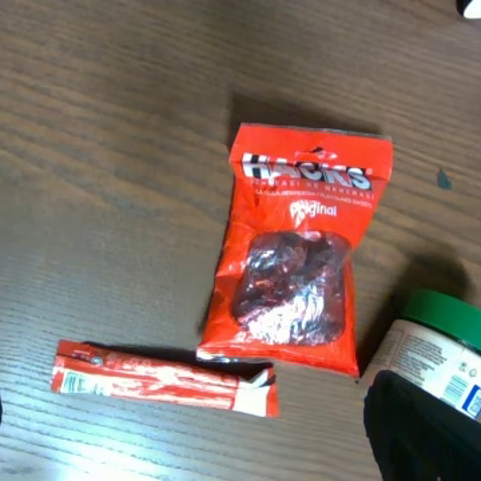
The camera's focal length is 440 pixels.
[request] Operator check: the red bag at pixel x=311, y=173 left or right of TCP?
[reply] Right.
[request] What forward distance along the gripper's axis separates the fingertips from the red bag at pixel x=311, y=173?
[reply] 19.8 centimeters.
